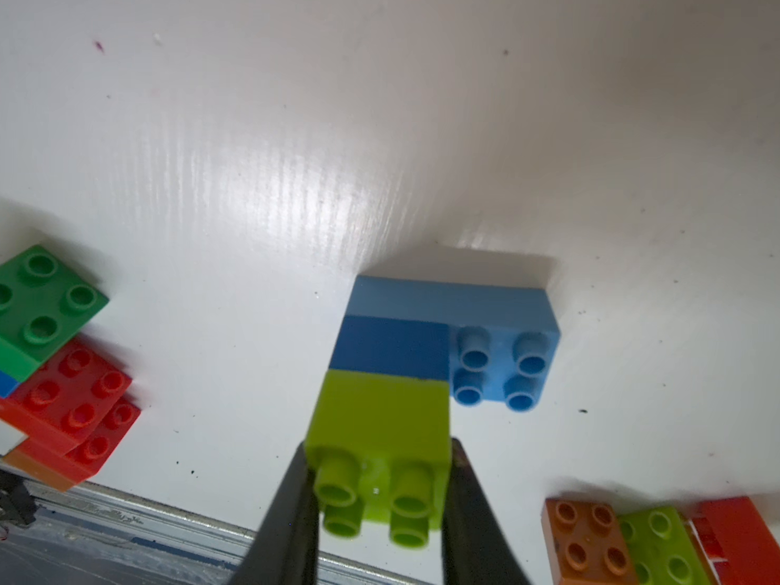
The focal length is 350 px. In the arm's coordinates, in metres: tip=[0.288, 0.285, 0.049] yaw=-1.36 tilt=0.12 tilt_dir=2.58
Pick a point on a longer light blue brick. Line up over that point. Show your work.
Longer light blue brick: pixel (451, 296)
Spot straight below the gripper: (389, 339)
Offset right in the image ≈ 0.020 m
Offset up in the image ≈ 0.025 m
Image right, in the arm's axes = (cos(yaw), sin(yaw)) = (cos(-1.36), sin(-1.36)) = (0.209, -0.978)
Image up, in the arm's axes = (-sin(yaw), cos(yaw)) = (0.978, 0.209)
Move = offset right × image right + offset up × image up = 0.020 × (0.209, -0.978) + 0.025 × (0.978, 0.209) = (0.029, -0.014) m
Target = tip + move = (0.288, 0.285) + (0.029, -0.014) = (0.317, 0.271) m
Distance to move = √(0.029² + (-0.014)²) = 0.032 m
Lined up before moving (within 0.02 m)? 0.032 ≥ 0.02, so no
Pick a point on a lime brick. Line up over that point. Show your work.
Lime brick: pixel (379, 417)
Spot straight below the gripper: (389, 339)
Offset right in the image ≈ 0.000 m
Offset up in the image ≈ 0.024 m, after correcting for the viewing angle (in raw pixels, the point is below the landing spot)
Image right, in the arm's axes = (cos(yaw), sin(yaw)) = (cos(-1.36), sin(-1.36)) = (0.209, -0.978)
Image up, in the arm's axes = (-sin(yaw), cos(yaw)) = (0.978, 0.209)
Move = offset right × image right + offset up × image up = 0.000 × (0.209, -0.978) + 0.024 × (0.978, 0.209) = (0.023, 0.005) m
Target = tip + move = (0.288, 0.285) + (0.023, 0.005) = (0.311, 0.290) m
Distance to move = √(0.023² + 0.005²) = 0.024 m
Lined up before moving (within 0.02 m)? 0.024 ≥ 0.02, so no
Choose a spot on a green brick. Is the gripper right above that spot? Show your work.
Green brick: pixel (24, 304)
Spot straight below the gripper: (389, 339)
Offset right in the image ≈ -0.125 m
Offset up in the image ≈ 0.018 m
Image right, in the arm's axes = (cos(yaw), sin(yaw)) = (cos(-1.36), sin(-1.36)) = (0.209, -0.978)
Image up, in the arm's axes = (-sin(yaw), cos(yaw)) = (0.978, 0.209)
Move = offset right × image right + offset up × image up = -0.125 × (0.209, -0.978) + 0.018 × (0.978, 0.209) = (-0.009, 0.126) m
Target = tip + move = (0.288, 0.285) + (-0.009, 0.126) = (0.279, 0.411) m
Distance to move = √((-0.009)² + 0.126²) = 0.126 m
Lined up (within 0.02 m)? 0.126 ≥ 0.02, so no
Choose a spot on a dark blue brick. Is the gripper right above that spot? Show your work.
Dark blue brick: pixel (390, 347)
Spot straight below the gripper: (389, 339)
Offset right in the image ≈ 0.001 m
Offset up in the image ≈ 0.025 m, after correcting for the viewing angle (in raw pixels, the point is below the landing spot)
Image right, in the arm's axes = (cos(yaw), sin(yaw)) = (cos(-1.36), sin(-1.36)) = (0.209, -0.978)
Image up, in the arm's axes = (-sin(yaw), cos(yaw)) = (0.978, 0.209)
Move = offset right × image right + offset up × image up = 0.001 × (0.209, -0.978) + 0.025 × (0.978, 0.209) = (0.025, 0.004) m
Target = tip + move = (0.288, 0.285) + (0.025, 0.004) = (0.313, 0.289) m
Distance to move = √(0.025² + 0.004²) = 0.025 m
Lined up (within 0.02 m)? 0.025 ≥ 0.02, so no
